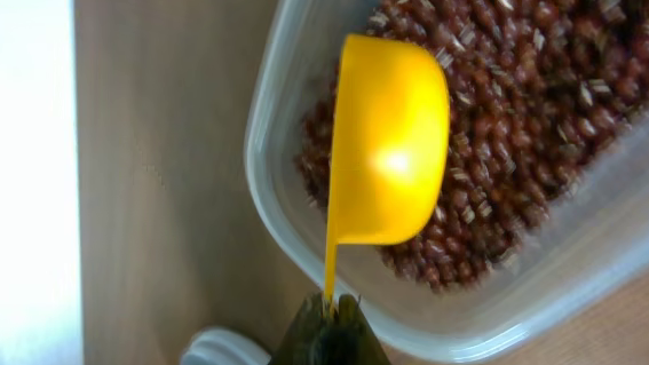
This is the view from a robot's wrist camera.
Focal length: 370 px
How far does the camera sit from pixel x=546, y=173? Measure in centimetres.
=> approximately 12.4 cm
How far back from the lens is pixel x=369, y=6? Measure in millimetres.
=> approximately 136 mm
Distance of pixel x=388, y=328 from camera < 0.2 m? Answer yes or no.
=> yes
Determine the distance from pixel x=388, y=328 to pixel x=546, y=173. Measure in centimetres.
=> approximately 8.2 cm
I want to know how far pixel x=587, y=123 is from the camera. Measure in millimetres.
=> approximately 111 mm
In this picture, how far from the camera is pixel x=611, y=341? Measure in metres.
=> approximately 0.165 m
